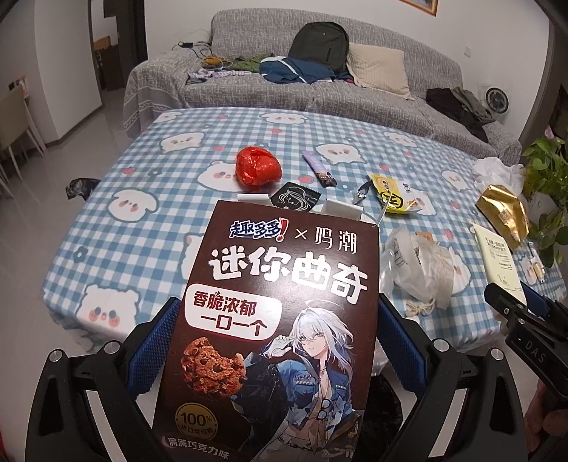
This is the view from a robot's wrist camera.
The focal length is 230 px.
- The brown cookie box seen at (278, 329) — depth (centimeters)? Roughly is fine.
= 9
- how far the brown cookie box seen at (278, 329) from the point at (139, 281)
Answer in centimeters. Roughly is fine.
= 23
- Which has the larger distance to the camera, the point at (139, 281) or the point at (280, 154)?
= point at (280, 154)
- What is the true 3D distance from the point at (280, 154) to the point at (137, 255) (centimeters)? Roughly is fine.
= 31
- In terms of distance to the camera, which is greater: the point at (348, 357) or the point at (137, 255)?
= point at (137, 255)
